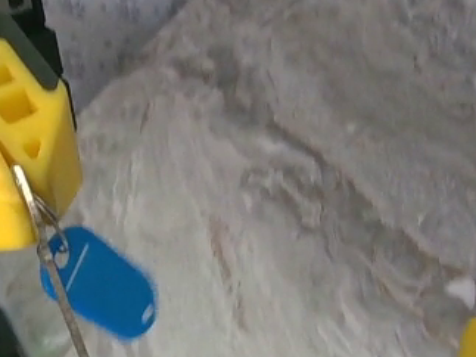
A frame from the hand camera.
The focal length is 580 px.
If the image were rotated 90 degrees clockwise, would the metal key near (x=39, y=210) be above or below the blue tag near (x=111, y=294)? above
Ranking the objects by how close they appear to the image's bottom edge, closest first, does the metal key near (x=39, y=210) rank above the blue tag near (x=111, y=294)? no
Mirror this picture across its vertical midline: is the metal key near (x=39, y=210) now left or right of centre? right
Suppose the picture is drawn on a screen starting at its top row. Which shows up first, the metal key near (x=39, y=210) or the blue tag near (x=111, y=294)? the metal key
